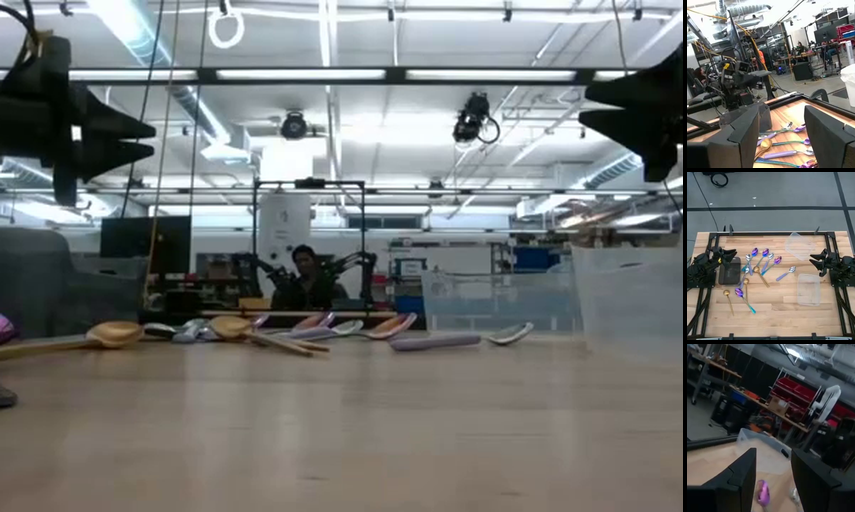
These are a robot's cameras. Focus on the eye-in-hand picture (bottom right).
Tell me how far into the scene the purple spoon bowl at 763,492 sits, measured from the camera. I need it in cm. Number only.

38.1

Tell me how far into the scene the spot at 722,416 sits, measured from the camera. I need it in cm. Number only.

300.1

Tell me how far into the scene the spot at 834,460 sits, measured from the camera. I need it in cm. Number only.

67.9

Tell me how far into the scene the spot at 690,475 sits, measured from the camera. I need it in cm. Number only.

32.6

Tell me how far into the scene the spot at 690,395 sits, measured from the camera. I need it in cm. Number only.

368.6

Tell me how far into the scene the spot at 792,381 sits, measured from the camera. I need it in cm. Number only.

389.4

